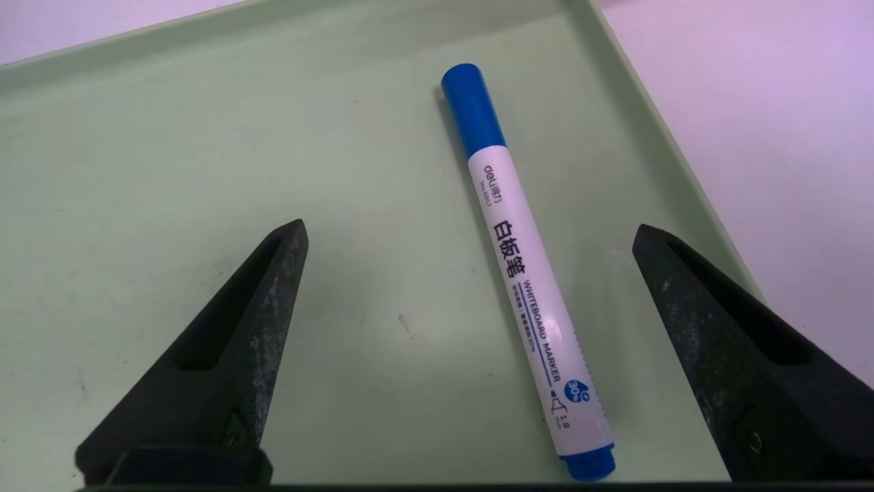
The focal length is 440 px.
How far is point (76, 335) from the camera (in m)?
0.157
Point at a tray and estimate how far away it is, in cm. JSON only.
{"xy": [250, 117], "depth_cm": 18.6}
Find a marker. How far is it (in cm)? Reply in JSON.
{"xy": [565, 388], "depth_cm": 12.4}
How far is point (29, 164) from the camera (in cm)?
18.6
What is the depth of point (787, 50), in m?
0.183
